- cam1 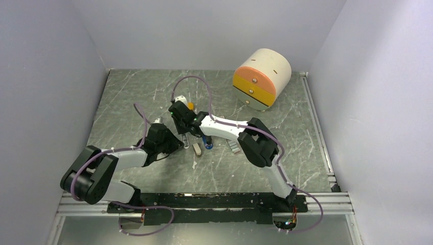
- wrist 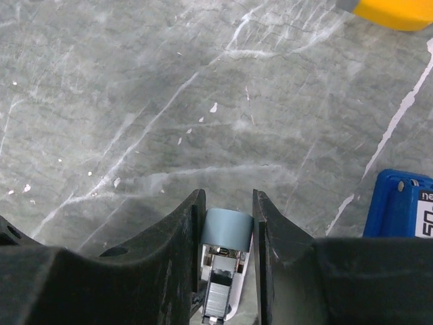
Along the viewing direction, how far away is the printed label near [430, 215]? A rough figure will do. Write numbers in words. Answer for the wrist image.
fourteen centimetres

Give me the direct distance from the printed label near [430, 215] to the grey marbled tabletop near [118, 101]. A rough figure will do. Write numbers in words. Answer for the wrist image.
nineteen centimetres

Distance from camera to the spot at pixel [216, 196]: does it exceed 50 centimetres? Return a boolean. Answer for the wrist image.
false

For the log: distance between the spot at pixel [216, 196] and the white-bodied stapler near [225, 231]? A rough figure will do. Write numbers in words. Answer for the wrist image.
six centimetres

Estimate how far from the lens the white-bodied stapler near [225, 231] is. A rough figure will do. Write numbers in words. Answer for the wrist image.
thirteen centimetres

